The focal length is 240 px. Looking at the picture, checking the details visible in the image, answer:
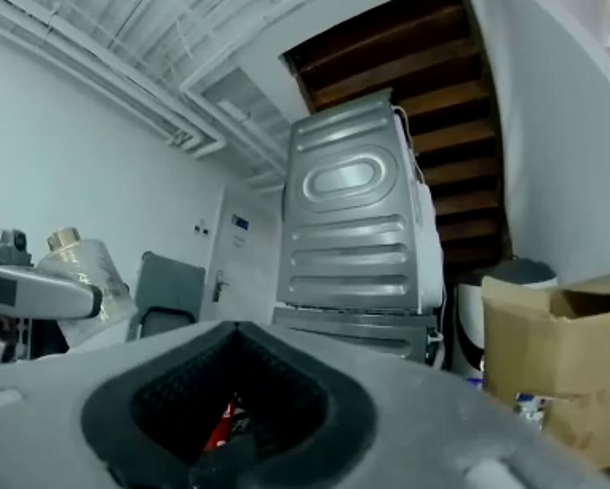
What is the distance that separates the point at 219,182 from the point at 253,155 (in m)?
0.53

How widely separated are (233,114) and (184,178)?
88.2 cm

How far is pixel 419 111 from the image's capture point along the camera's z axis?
1.51m

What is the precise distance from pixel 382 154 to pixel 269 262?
2.67 meters

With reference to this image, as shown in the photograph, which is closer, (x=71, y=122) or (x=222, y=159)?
(x=71, y=122)

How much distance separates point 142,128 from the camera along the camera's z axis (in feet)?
5.71

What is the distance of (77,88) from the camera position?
1141 millimetres

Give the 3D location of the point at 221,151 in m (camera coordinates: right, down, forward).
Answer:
(-0.983, -1.121, 2.618)

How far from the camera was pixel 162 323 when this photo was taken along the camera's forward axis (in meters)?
1.68

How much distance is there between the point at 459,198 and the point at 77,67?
133.72 inches

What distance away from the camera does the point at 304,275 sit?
87.8 cm

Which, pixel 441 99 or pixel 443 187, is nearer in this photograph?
pixel 441 99

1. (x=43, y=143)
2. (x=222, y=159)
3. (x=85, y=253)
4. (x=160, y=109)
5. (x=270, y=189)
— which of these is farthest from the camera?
(x=270, y=189)

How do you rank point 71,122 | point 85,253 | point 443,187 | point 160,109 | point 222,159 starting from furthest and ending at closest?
point 222,159, point 443,187, point 160,109, point 71,122, point 85,253

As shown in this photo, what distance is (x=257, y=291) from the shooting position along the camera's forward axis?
3.09 m

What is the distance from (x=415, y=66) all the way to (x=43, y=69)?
9.381ft

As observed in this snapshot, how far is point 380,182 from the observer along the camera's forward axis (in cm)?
83.1

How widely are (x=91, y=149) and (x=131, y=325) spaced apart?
144.2cm

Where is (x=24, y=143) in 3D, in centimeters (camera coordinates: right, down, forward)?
(-192.0, -63.3, 85.1)

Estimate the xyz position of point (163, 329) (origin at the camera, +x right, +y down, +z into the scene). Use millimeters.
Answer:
(-1072, 726, 1685)

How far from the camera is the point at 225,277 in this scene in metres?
2.62

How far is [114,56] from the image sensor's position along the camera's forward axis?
106.1 centimetres

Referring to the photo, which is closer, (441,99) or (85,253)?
(85,253)
